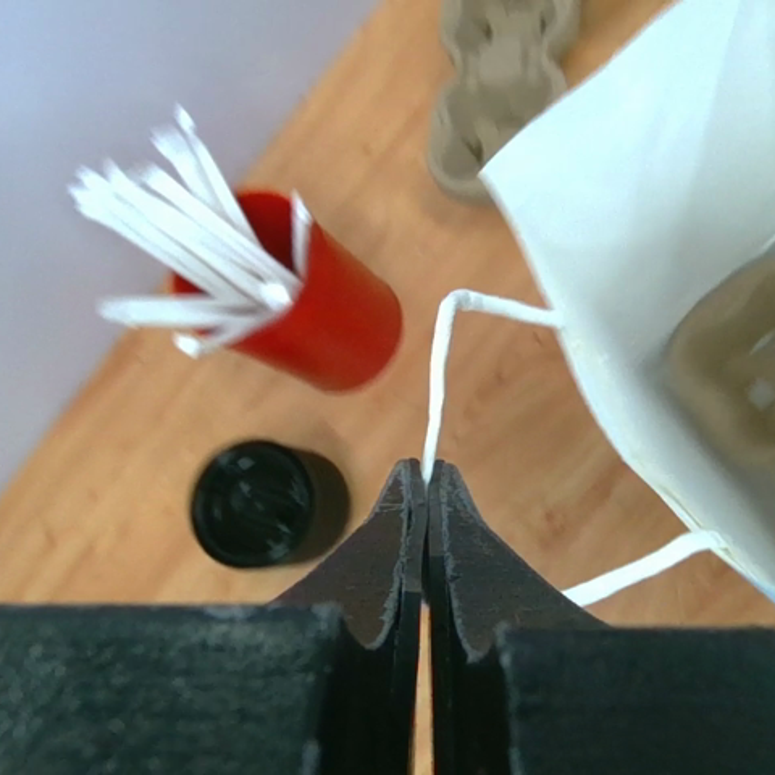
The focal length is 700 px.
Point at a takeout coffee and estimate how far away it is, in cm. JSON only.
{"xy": [268, 506], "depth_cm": 48.4}
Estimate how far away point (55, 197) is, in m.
0.54
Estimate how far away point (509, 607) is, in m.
0.08
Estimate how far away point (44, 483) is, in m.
0.66
